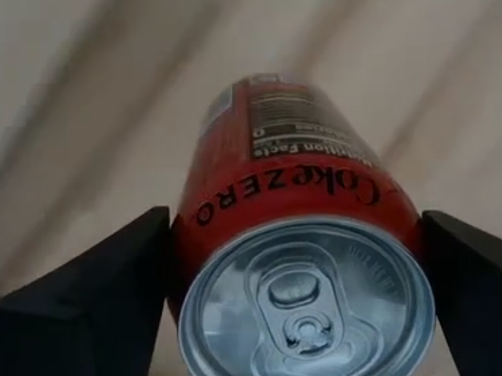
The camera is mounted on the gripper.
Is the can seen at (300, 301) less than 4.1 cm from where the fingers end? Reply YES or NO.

YES.

